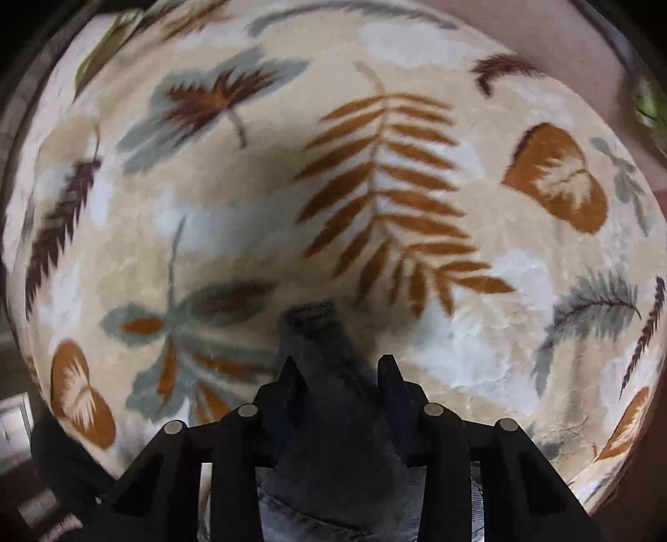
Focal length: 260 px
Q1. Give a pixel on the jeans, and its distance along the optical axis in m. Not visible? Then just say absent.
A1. column 334, row 375, 0.114 m

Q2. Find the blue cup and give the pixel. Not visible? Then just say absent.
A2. absent

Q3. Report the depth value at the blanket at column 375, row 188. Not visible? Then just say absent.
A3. 0.139 m

